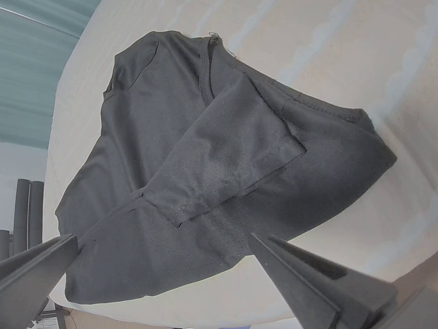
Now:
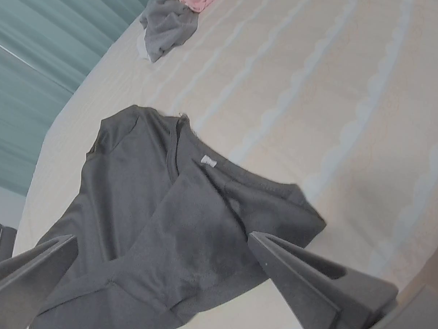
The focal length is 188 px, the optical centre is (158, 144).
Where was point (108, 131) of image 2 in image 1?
[124, 65]
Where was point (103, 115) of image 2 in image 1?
[116, 50]
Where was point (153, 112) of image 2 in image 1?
[177, 35]
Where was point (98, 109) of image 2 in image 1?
[110, 46]
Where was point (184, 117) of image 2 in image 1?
[215, 37]
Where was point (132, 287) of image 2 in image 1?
[170, 229]
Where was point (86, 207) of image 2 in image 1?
[110, 148]
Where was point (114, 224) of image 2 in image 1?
[143, 163]
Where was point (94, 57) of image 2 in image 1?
out of view
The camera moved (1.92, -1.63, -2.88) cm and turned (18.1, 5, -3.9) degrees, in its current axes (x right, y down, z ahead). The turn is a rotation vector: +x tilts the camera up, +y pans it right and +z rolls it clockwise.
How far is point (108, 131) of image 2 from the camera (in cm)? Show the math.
In image 1: (124, 65)
Lens distortion: too large to triangulate
Estimated depth ≈ 41.4 cm
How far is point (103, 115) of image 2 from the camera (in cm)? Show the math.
In image 1: (116, 50)
Lens distortion: too large to triangulate
Estimated depth ≈ 54.0 cm
